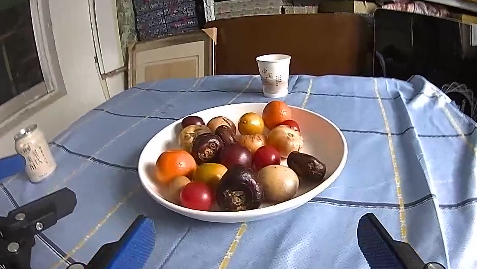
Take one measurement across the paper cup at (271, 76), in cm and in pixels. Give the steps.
Actual size ≈ 5.9 cm
Opposite edges: (260, 76), (288, 76)
Apparent size = 288 - 260 = 28 px
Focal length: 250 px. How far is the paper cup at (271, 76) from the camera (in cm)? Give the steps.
Distance = focal length × actual size / apparent size = 250 × 5.9 / 28 = 52.7 cm
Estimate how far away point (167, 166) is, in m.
0.26
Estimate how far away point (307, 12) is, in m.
1.22
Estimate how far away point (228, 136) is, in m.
0.32
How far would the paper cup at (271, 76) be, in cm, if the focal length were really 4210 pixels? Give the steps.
Distance = focal length × actual size / apparent size = 4210 × 5.9 / 28 = 887.1 cm
